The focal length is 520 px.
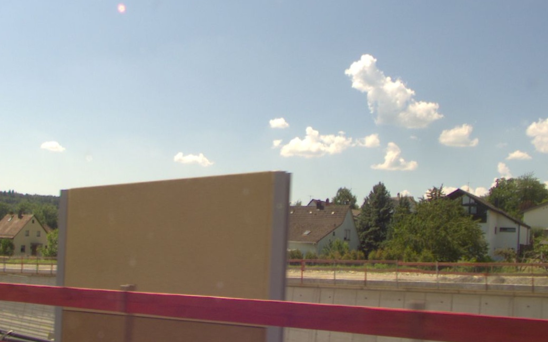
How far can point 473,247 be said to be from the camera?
188 ft

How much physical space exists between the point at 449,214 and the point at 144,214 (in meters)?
55.2

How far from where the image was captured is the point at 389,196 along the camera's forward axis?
7758 centimetres

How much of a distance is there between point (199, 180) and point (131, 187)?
5.09 feet

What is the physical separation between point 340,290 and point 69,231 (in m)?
21.9

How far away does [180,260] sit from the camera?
9.12m

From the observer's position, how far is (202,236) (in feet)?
29.5

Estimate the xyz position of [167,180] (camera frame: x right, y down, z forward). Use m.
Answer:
(-1.98, 0.16, 9.45)

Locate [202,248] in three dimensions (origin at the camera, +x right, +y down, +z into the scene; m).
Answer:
(-1.26, 1.31, 8.97)

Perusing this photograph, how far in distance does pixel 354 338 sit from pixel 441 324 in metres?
4.55

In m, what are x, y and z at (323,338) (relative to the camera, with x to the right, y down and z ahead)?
(2.87, 9.25, 29.45)

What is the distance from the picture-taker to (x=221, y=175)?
900 cm

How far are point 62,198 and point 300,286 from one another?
22300mm

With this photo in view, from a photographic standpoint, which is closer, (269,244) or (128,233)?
(269,244)

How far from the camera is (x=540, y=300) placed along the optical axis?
26.2 meters

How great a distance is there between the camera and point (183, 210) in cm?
921

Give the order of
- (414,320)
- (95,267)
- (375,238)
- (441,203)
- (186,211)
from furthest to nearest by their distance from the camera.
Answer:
(375,238) > (441,203) > (414,320) > (95,267) > (186,211)

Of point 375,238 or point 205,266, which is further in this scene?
point 375,238

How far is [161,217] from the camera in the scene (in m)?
9.40

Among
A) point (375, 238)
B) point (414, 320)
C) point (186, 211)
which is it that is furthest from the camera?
point (375, 238)

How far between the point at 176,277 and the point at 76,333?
279 cm

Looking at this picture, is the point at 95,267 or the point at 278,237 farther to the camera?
the point at 95,267

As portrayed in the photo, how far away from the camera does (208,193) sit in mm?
9063
